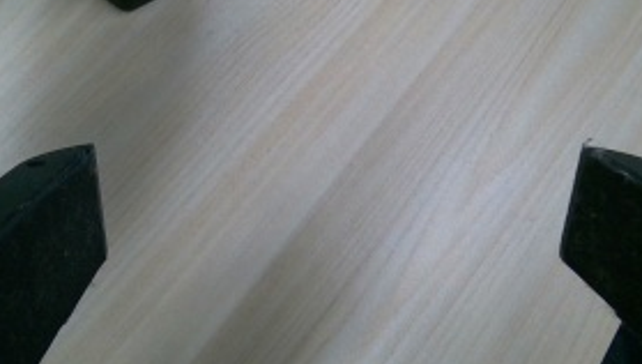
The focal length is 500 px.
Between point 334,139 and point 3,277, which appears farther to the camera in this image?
point 334,139

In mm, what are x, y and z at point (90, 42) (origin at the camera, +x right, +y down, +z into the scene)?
(-74, -45, 156)

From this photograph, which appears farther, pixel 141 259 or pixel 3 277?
pixel 141 259

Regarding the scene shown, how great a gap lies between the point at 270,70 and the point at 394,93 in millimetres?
44

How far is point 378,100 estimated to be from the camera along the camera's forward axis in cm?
17.5

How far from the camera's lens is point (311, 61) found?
0.172 metres

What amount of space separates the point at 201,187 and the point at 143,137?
0.024 meters

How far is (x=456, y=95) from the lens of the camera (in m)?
0.183

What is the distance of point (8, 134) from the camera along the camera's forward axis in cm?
14.4

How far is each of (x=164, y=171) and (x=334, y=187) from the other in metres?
0.054

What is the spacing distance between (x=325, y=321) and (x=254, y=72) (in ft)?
0.275

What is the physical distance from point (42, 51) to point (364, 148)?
0.355ft

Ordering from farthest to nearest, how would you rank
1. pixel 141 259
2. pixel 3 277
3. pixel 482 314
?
pixel 482 314 > pixel 141 259 > pixel 3 277

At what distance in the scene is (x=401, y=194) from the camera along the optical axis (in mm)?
169

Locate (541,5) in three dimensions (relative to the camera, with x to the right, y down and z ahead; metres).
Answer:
(0.088, -0.071, 0.201)

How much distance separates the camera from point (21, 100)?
0.483ft

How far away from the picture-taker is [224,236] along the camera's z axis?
0.153m

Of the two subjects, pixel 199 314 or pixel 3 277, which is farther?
pixel 199 314

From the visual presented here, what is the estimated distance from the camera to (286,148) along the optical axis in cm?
16.4

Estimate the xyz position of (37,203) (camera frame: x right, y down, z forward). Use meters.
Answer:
(-0.042, 0.003, 0.073)

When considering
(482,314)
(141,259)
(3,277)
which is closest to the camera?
(3,277)

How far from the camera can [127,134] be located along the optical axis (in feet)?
0.501

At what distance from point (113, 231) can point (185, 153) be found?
1.25 inches
